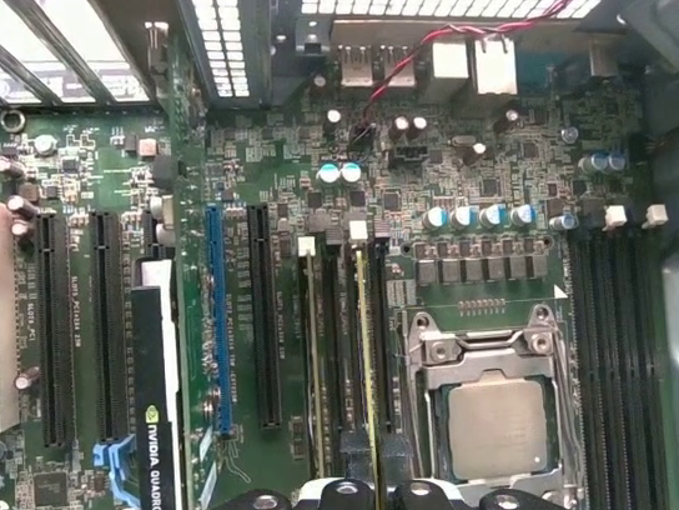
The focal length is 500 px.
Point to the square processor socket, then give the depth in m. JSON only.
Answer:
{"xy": [491, 409], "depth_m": 0.209}

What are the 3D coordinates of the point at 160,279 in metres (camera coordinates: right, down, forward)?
(-0.050, 0.007, 0.138)

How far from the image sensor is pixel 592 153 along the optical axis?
0.23m

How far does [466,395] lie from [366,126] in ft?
0.39

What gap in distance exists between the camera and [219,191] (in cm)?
20.8

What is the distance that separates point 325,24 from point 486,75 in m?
0.07

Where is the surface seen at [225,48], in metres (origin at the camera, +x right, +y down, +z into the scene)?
(-0.037, -0.066, 0.160)

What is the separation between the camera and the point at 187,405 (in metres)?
0.13

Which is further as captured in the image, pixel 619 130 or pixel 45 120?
pixel 619 130

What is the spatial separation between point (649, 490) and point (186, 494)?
8.14 inches

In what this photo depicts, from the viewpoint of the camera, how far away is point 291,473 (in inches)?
8.00

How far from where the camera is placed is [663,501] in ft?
0.72

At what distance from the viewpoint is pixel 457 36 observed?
0.20m

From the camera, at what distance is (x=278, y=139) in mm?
213

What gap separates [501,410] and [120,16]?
199mm

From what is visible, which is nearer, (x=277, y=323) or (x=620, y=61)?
(x=277, y=323)

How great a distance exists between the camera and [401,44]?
0.663 ft

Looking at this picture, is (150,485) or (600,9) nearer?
(150,485)
